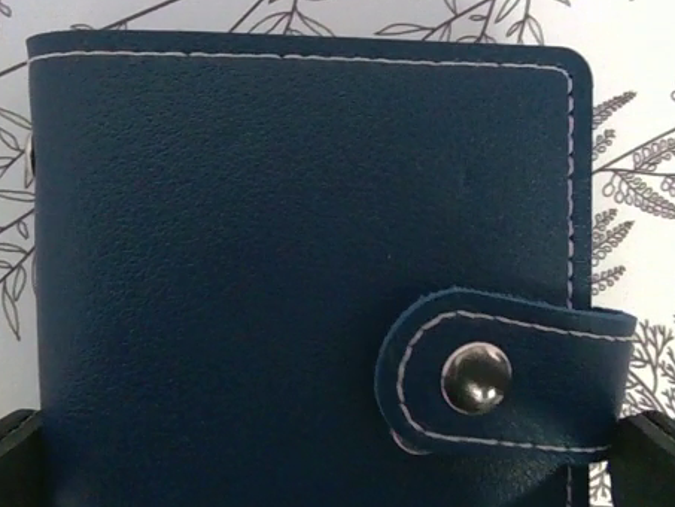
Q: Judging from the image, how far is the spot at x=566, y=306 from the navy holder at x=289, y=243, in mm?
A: roughly 38 millimetres
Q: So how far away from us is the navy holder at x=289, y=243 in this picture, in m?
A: roughly 0.081 metres
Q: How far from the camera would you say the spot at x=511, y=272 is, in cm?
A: roughly 8.5 centimetres
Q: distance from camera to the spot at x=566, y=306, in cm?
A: roughly 8.8 centimetres
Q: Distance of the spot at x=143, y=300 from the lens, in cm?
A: roughly 8.1 centimetres
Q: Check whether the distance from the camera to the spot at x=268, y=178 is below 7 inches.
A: yep
